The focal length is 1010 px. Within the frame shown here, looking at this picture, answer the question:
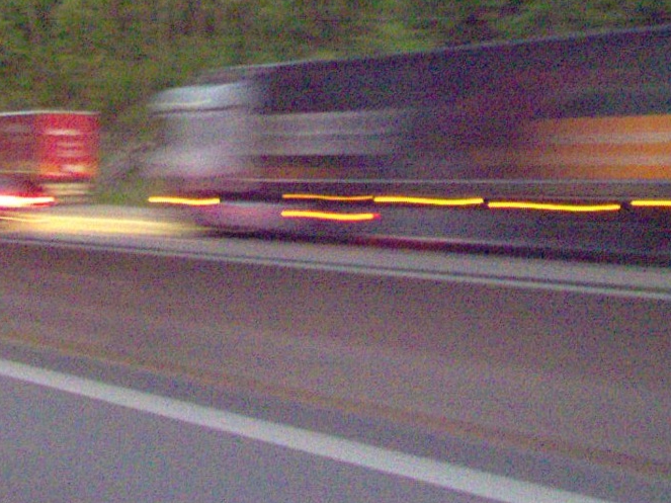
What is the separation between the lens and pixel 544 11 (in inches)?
2316

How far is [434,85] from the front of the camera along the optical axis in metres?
19.9

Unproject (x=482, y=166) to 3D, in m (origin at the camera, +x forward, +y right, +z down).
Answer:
(19.15, 2.83, -1.59)

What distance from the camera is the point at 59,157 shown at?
4416 cm

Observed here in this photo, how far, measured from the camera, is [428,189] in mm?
19969

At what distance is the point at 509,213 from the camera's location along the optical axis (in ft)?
61.9

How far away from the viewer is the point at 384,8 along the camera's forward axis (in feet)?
255

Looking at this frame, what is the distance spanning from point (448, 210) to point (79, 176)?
28110mm

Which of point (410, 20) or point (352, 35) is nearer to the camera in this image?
point (410, 20)

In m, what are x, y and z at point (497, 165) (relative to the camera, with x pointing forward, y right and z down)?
(18.84, 3.08, -1.57)

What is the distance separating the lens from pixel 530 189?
18.5m

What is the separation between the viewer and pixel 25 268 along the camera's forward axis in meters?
8.96

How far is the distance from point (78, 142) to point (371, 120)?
2674 cm

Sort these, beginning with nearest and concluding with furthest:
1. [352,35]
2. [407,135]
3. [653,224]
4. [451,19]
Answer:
[653,224] < [407,135] < [451,19] < [352,35]

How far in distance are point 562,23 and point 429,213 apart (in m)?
40.5

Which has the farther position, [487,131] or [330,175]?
[330,175]

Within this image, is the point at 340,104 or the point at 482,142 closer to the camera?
the point at 482,142

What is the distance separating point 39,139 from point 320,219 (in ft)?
81.6

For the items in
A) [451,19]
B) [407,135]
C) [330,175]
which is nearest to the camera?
[407,135]

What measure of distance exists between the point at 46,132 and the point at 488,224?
29.1 metres

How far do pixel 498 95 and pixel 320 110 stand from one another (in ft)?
15.2

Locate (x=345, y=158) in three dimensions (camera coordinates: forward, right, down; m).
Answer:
(21.67, 0.25, -1.95)

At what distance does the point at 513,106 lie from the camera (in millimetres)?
18515
